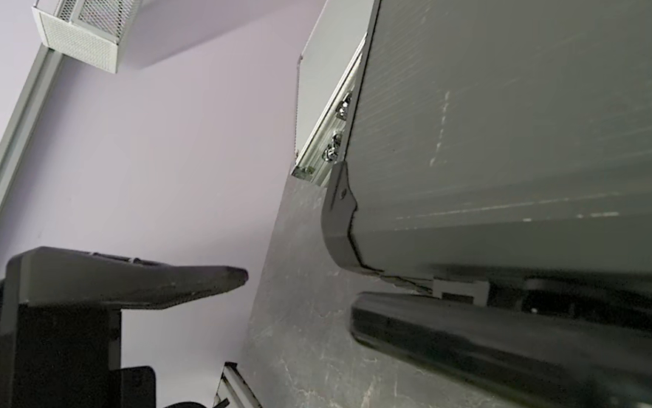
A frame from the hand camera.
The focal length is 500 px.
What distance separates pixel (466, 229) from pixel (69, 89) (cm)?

Approximately 77.5 cm.

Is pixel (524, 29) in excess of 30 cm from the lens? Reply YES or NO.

NO.

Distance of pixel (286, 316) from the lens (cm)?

Approximately 56.5 cm.

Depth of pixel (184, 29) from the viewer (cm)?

Approximately 81.6 cm.

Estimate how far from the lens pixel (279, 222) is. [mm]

Approximately 707 mm.

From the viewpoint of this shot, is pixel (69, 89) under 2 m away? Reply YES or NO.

YES.

